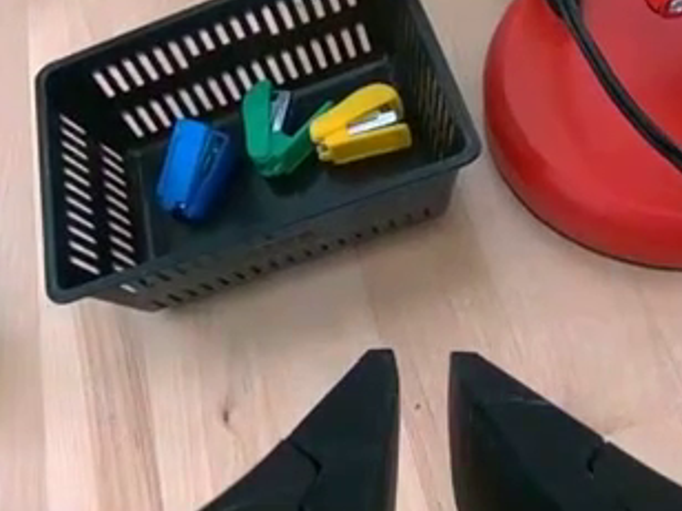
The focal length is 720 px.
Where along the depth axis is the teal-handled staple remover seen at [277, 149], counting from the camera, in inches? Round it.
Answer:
Roughly 12 in from the viewpoint.
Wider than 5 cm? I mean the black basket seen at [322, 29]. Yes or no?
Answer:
Yes.
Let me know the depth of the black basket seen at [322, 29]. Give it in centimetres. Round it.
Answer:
The camera is 29 cm from the black basket seen at [322, 29].
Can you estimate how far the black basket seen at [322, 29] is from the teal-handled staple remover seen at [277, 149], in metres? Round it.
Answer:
0.05 m or so.
